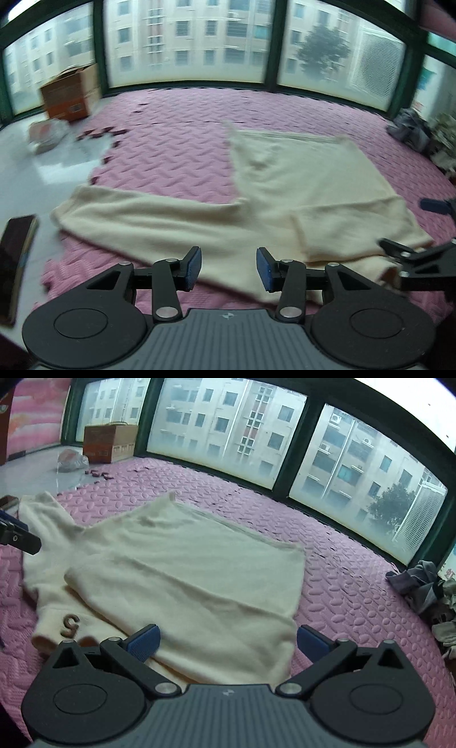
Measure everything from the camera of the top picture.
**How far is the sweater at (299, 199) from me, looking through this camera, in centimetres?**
Approximately 25.8 centimetres.

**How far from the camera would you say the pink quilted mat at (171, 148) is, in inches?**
It's roughly 13.3 inches from the lens.

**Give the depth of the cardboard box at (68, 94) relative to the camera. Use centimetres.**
Maybe 40.4 centimetres.

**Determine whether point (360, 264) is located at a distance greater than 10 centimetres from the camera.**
yes

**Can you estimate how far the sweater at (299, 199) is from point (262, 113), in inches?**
Roughly 11.8 inches in a straight line.

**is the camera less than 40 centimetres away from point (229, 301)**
yes

